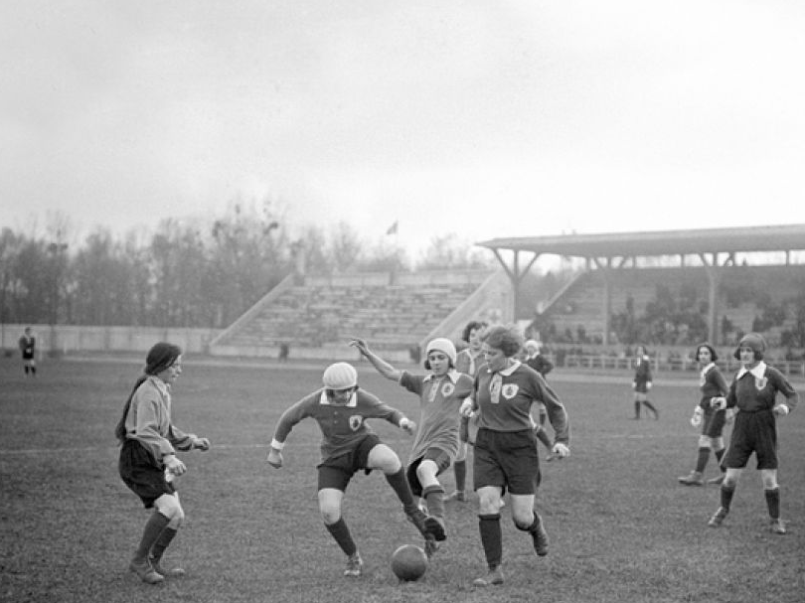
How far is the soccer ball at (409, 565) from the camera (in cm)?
789.1
